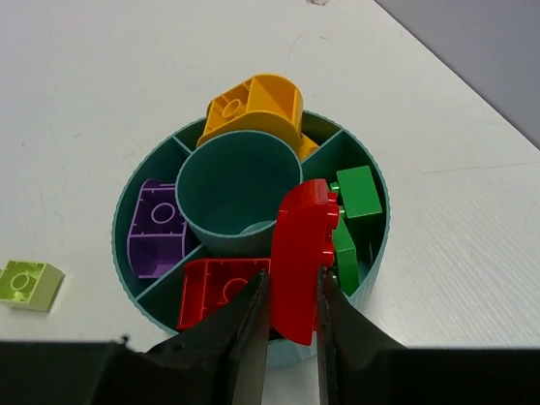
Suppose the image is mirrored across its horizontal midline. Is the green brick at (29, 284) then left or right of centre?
Left.

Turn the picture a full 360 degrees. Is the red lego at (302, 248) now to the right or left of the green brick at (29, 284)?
Right.

